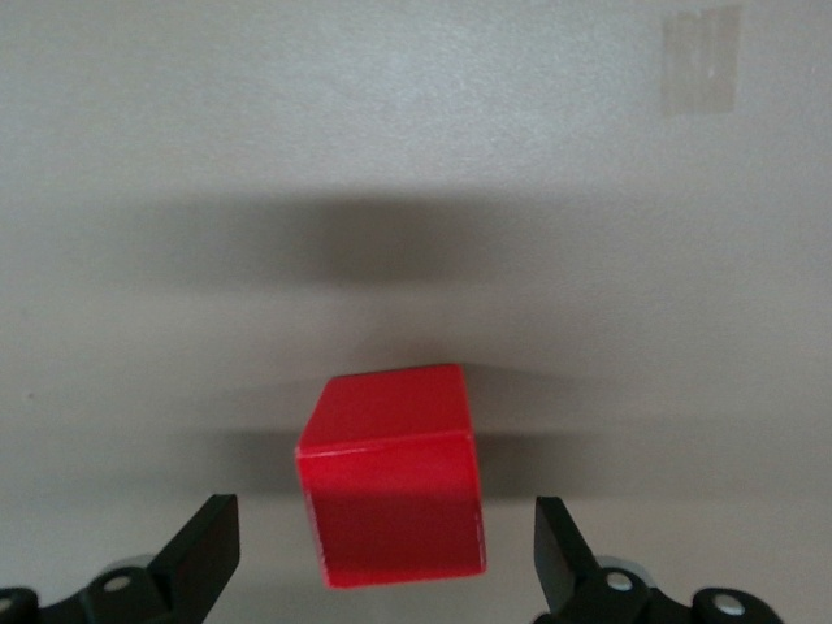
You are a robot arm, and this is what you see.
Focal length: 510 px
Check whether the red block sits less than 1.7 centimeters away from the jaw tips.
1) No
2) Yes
1) No

